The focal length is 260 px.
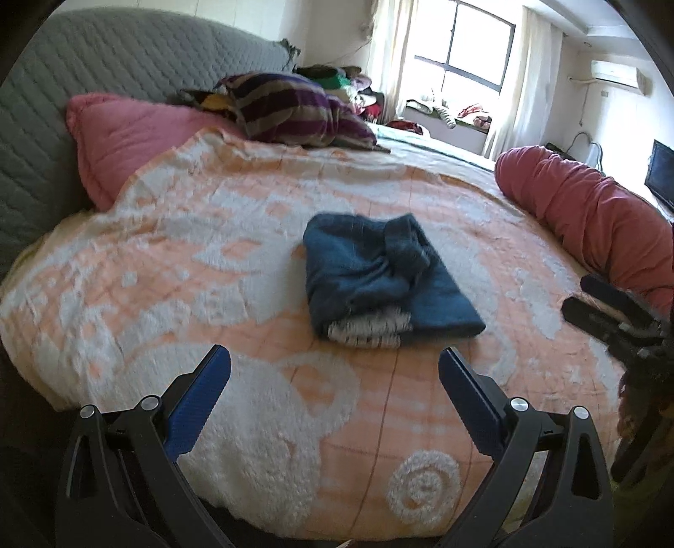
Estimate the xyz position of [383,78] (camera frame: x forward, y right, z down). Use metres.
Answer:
(2.005, 0.492, -2.006)

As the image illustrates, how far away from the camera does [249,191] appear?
47.4 centimetres

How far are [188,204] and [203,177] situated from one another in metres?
0.126

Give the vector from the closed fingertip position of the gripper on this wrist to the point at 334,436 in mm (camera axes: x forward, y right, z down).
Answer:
(36, 0, 83)

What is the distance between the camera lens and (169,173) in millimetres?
408

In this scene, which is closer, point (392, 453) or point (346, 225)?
point (392, 453)

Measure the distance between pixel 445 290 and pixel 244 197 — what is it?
384 millimetres

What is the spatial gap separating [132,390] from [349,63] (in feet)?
9.687

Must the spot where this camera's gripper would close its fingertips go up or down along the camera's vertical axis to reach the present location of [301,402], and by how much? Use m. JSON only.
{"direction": "down", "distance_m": 0.063}

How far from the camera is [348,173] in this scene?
1.943ft

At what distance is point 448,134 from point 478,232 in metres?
2.592

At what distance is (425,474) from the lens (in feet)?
0.472

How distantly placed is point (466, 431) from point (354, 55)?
117.26 inches

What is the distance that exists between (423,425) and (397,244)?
185 millimetres

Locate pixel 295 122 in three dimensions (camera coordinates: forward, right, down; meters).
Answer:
(0.655, -0.116, -0.455)

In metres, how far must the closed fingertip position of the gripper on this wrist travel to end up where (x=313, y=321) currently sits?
0.096

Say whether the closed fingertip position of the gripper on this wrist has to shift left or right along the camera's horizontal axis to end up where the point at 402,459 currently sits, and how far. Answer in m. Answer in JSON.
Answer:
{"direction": "right", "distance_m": 0.051}

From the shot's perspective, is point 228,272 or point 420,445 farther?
point 228,272

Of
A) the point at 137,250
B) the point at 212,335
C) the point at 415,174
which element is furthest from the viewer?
the point at 415,174

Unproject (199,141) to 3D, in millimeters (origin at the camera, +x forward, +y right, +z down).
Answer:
(485, -316, -320)

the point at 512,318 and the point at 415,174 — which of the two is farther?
the point at 415,174

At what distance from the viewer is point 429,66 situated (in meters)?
2.288

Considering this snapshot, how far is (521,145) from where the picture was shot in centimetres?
209.5

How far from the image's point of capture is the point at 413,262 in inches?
9.93

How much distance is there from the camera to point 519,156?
2.225 feet

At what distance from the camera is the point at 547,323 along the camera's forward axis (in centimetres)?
29.6

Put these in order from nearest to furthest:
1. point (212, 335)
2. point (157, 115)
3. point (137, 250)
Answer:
point (212, 335)
point (137, 250)
point (157, 115)
